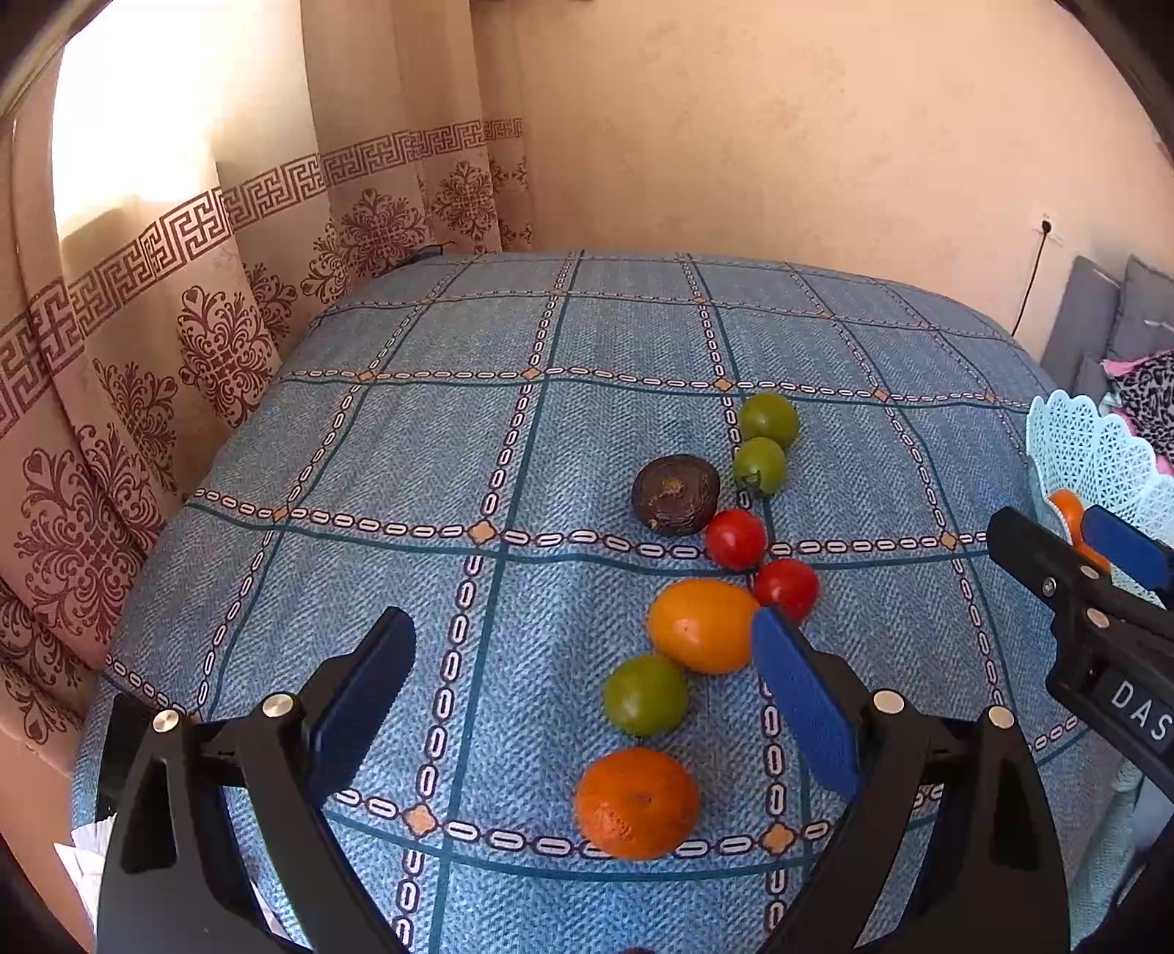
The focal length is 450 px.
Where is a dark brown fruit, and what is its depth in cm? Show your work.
Position in the image: (674, 492)
Edge pixels: (631, 495), (717, 495)
Span in the image = 717 − 631 = 86 px
Real span ≈ 3.9 cm
Depth = focal length × real span / span in the image = 450 × 3.9 / 86 = 20.4 cm
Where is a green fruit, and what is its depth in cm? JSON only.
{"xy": [646, 693], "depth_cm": 13.7}
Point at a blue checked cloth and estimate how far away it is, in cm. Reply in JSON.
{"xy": [446, 452], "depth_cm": 25.1}
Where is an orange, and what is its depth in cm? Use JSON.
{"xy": [637, 803], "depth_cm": 10.8}
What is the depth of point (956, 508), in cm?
20.5
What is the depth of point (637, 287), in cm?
39.3
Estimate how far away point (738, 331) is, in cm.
33.2
